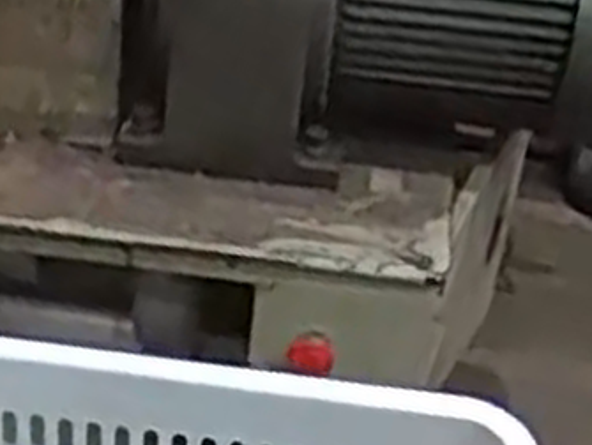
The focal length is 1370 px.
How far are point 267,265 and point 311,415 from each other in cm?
40.2

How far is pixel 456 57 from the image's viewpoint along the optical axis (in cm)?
117.0

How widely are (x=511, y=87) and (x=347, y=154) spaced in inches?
6.64

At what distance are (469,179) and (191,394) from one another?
55.5 centimetres

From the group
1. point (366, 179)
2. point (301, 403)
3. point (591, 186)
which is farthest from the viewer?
point (591, 186)

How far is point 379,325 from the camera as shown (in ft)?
3.832

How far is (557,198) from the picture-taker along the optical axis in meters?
2.145

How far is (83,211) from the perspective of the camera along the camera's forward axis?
1.174 meters

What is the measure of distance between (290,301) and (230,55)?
0.224 metres

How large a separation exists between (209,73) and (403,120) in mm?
177

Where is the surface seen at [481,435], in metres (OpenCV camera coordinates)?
(0.099, 0.114, 0.733)

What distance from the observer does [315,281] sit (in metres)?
1.140

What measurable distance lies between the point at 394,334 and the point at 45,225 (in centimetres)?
31.2

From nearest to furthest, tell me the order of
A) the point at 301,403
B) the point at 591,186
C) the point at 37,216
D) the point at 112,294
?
the point at 301,403 < the point at 37,216 < the point at 112,294 < the point at 591,186

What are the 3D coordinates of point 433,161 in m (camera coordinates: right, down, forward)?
(0.122, -0.054, 1.230)

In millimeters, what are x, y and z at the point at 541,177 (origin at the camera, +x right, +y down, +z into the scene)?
(377, -69, 2138)

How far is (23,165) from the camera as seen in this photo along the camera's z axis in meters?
1.188

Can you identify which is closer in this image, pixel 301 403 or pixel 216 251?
pixel 301 403

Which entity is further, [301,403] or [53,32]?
[53,32]

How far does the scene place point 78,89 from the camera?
121.5 centimetres

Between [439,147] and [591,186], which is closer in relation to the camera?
[439,147]

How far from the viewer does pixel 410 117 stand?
47.39 inches

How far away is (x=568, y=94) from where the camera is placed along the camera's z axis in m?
1.146
